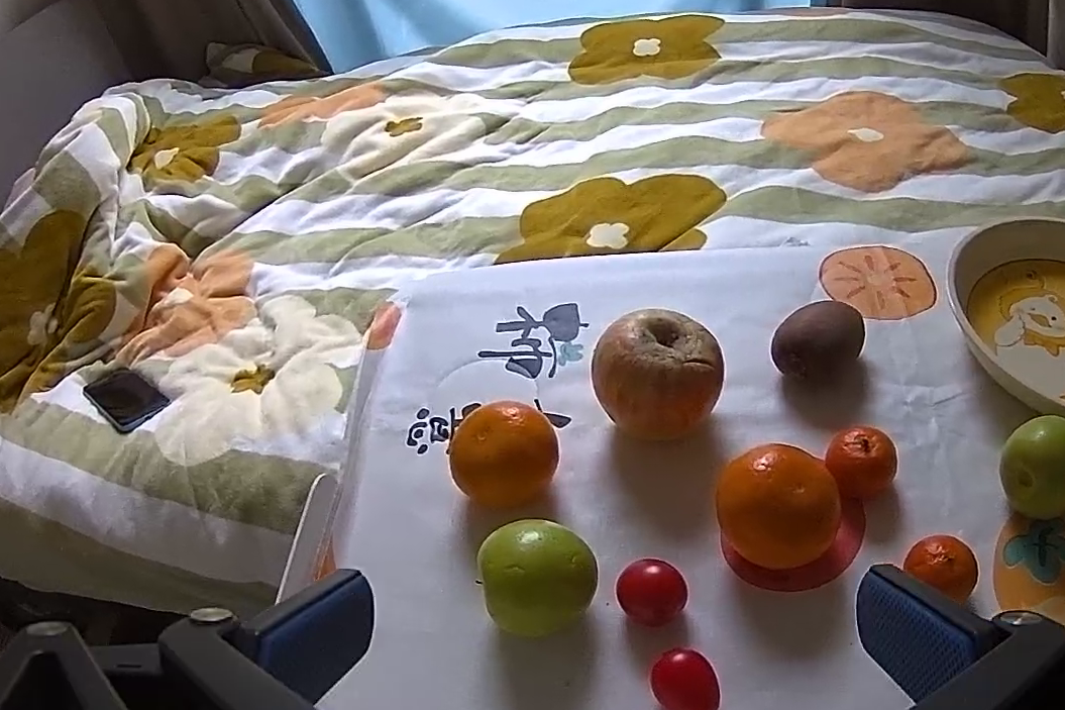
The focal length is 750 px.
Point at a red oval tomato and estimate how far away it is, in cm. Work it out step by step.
Location: (685, 686)
Edges: (664, 709), (710, 663)
Size in the image = √((710 - 664)² + (709 - 663)²) = 65 px
Physical size ≈ 2.8 cm
Distance from the camera = focal length · physical size / size in the image = 750 · 2.8 / 65 = 32.3 cm
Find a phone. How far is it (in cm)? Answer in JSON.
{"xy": [124, 394], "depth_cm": 81.7}
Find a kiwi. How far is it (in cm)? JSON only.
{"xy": [815, 344], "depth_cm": 43.0}
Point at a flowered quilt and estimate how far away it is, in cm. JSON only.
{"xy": [225, 243], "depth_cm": 102.9}
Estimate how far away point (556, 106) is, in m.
1.169
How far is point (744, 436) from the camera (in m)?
0.429
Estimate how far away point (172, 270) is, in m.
0.976
